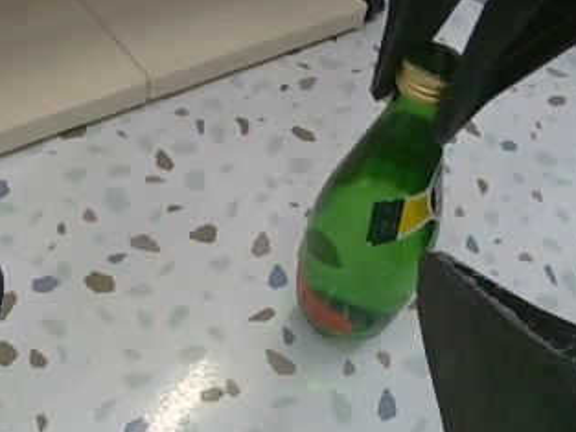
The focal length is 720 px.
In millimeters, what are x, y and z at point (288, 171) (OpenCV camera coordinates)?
(-1, -33, 532)

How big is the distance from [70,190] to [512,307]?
1.346 ft

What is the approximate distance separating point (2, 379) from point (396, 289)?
0.718ft

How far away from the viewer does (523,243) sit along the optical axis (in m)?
0.539

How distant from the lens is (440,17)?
291 millimetres

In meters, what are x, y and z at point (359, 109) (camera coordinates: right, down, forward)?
(0.059, -0.089, 0.593)

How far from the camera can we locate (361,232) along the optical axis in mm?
358

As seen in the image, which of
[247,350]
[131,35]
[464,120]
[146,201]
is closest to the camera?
[464,120]

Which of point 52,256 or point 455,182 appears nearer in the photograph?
point 52,256

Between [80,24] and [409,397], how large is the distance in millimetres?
364

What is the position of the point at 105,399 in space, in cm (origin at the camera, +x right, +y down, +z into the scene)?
(-10.1, 10.0, 39.9)

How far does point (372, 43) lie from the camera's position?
0.653 m

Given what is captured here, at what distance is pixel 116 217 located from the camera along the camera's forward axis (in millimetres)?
473

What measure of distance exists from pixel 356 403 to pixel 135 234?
173mm

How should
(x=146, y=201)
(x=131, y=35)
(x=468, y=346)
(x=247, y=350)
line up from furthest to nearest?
(x=131, y=35)
(x=146, y=201)
(x=247, y=350)
(x=468, y=346)

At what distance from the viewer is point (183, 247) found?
47.1cm

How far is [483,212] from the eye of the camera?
54.9 centimetres

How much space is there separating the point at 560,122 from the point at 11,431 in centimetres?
50.4

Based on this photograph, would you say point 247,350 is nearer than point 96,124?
Yes

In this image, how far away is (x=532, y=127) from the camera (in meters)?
0.627

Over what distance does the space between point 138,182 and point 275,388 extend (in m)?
0.170

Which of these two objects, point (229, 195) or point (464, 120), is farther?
point (229, 195)

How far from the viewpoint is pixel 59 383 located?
39.8 cm
